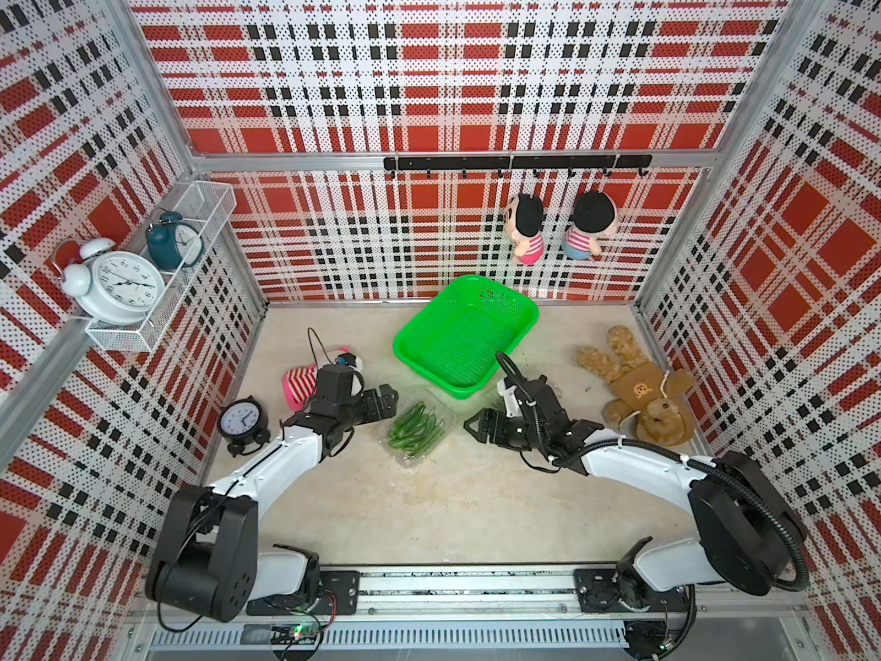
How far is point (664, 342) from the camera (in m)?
1.189
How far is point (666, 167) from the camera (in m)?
0.953
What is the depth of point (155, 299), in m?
0.671
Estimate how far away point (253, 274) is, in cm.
118.8
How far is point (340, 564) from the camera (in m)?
0.788
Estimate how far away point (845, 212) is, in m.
0.658
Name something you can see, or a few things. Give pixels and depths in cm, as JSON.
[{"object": "teal alarm clock", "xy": [173, 243], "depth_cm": 72.3}, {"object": "small circuit board with wires", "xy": [289, 633], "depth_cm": 71.0}, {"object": "small black alarm clock", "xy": [243, 424], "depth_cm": 95.4}, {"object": "black hook rail", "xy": [570, 162], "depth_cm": 89.6}, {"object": "hanging doll blue pants", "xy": [594, 213], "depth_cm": 93.8}, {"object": "green plastic basket", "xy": [461, 341], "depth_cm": 113.9}]
